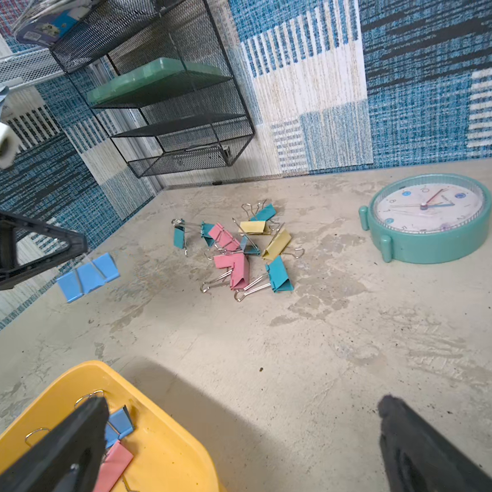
<question>What 3D move, in the hand's own frame, puts the fingertips on the pink clip seen at x=118, y=458?</question>
<answer>I'd say 12.1 cm left, 20.1 cm down and 10.1 cm forward.</answer>
<question>Compute the lateral displacement of the round teal clock from the center of the fingertips.</question>
<answer>It comes to 21.1 cm right.</answer>
<question>Is the yellow clip seen at x=279, y=241 at a distance of less than 70 cm from the tips of the gripper fingers? Answer yes or no.</question>
<answer>Yes.</answer>
<question>How much more must the gripper move forward for its fingers to be level with the round teal clock?</question>
<answer>Still 25.9 cm.</answer>
